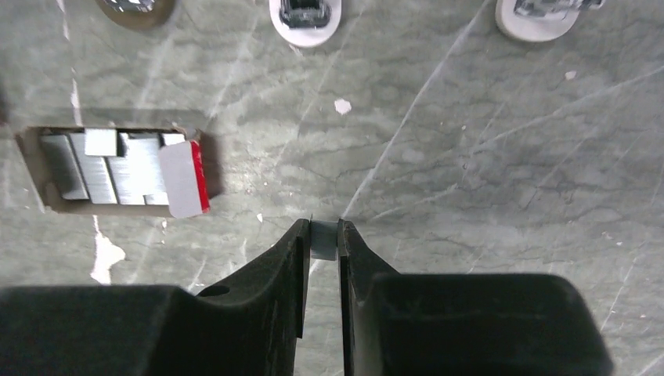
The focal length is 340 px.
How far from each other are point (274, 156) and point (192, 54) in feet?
0.18

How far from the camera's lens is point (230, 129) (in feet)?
0.50

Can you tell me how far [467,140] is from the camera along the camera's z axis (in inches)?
6.09

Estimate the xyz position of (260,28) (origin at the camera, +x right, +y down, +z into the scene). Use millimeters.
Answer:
(-32, -64, 138)

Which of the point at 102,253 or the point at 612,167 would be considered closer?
the point at 612,167

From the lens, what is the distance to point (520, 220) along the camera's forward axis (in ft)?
0.56

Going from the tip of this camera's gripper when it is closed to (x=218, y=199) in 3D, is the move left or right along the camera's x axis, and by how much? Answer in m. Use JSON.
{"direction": "left", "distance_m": 0.053}

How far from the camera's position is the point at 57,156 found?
0.477 ft

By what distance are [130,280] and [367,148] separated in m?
0.15

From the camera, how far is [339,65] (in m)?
0.14

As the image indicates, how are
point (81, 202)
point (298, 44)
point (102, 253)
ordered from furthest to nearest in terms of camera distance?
point (102, 253)
point (81, 202)
point (298, 44)

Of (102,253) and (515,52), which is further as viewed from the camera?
(102,253)

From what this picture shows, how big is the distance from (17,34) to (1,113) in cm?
3.8

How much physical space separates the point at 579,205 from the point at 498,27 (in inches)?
3.82

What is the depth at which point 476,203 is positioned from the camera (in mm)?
167

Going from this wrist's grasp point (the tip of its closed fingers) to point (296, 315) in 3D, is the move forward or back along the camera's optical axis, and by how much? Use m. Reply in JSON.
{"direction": "back", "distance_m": 0.047}

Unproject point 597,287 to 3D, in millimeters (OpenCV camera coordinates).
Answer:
(143, 56, 186)

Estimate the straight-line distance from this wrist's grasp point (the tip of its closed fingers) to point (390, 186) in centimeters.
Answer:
3.9

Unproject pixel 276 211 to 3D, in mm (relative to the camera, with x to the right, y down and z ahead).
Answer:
(-31, 12, 169)

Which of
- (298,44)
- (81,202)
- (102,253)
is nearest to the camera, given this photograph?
(298,44)

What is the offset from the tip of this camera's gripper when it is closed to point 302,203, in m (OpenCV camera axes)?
(-0.012, -0.010, 0.018)

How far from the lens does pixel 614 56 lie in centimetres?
14.0

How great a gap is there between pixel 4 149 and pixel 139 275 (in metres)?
0.09

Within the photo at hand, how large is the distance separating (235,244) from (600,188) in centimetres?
18.4

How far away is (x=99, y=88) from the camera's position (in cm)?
14.7

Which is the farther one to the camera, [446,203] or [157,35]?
[446,203]

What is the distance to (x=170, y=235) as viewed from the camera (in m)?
0.18
